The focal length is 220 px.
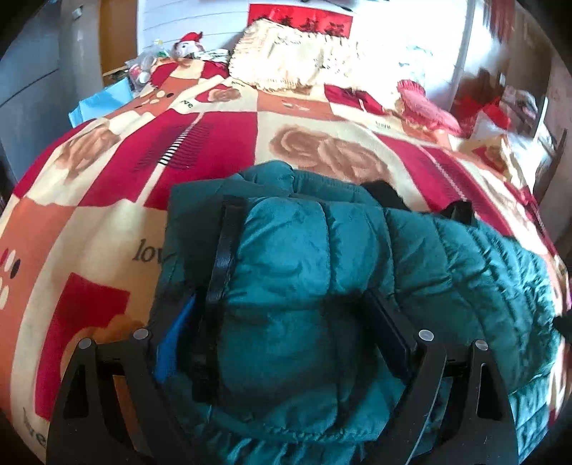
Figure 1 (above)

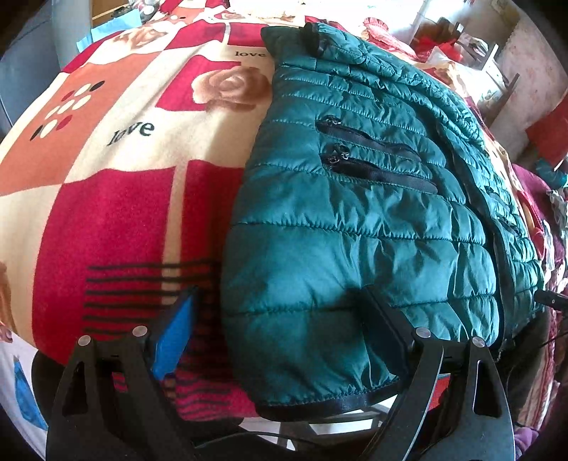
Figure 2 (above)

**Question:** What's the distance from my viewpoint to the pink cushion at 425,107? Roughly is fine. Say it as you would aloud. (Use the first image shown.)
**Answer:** Six hundred sixty-six millimetres.

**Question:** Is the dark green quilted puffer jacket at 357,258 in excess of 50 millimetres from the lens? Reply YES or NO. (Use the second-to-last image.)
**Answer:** YES.

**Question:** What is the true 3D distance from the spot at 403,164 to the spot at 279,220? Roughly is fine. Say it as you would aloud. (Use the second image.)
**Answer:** One hundred thirty-one millimetres.

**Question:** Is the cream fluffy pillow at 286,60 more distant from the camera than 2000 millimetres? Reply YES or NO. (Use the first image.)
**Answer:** NO.

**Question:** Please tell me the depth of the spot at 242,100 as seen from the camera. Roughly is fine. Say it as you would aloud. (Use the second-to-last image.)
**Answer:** Four hundred ninety-nine millimetres.

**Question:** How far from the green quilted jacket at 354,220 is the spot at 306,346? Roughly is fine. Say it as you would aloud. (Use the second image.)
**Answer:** Seventy-two millimetres.

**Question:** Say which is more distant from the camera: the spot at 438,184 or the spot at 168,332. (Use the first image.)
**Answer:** The spot at 438,184.

